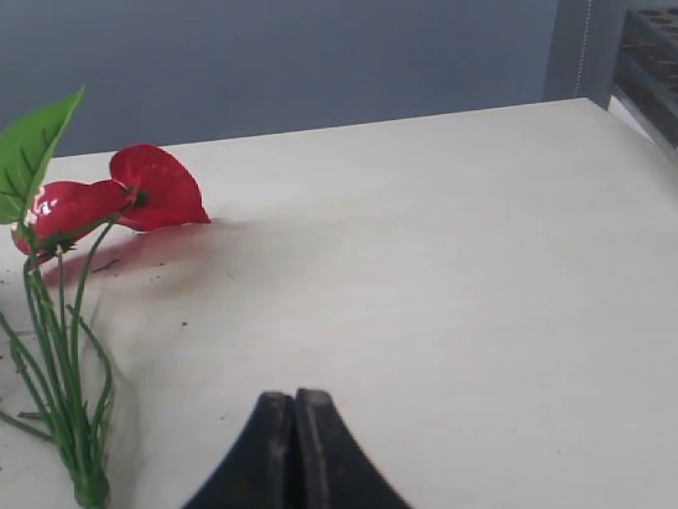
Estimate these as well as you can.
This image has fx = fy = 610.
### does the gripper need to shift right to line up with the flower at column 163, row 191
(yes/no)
No.

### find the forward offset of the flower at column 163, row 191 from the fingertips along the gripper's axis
Ignoring sideways offset, the flower at column 163, row 191 is ahead of the fingertips along the approach axis by 0.379 metres.

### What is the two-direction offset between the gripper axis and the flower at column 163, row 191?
The alignment correction needed for the flower at column 163, row 191 in the tool frame is 0.101 metres to the left and 0.038 metres down.

